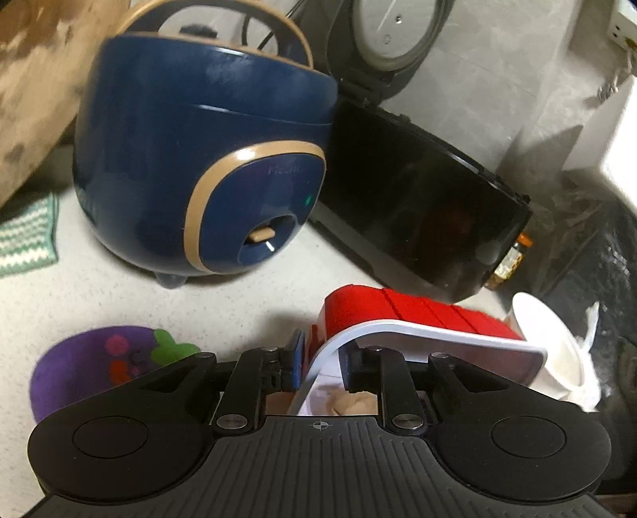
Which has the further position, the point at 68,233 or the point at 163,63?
the point at 68,233

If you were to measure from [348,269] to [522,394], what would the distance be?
285 millimetres

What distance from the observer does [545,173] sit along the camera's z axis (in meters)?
0.495

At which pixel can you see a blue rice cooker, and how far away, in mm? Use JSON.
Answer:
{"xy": [207, 167], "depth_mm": 146}

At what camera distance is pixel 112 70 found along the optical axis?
113mm

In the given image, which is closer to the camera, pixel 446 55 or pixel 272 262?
pixel 272 262

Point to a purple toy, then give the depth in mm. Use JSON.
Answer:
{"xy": [100, 367], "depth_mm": 124}

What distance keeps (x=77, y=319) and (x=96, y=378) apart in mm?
77

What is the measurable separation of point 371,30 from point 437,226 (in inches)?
11.57

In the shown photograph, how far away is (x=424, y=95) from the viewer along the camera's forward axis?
51.4 cm

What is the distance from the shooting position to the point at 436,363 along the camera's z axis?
8.6cm

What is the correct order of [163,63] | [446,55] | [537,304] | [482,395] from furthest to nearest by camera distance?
[446,55] → [537,304] → [163,63] → [482,395]

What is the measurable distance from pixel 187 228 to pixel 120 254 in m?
0.076

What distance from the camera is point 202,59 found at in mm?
115

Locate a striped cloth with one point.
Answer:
[24,235]

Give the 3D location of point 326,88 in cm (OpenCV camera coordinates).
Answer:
(0.4, -11.6, 17.5)

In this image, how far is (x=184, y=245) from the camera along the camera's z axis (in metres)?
0.170

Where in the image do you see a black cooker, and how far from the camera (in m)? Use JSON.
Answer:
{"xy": [418, 223], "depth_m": 0.289}

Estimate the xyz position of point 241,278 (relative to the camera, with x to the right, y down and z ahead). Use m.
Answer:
(-0.072, 0.014, 0.268)

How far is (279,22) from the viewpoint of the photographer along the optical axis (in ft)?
0.613

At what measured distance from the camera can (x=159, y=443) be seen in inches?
1.90
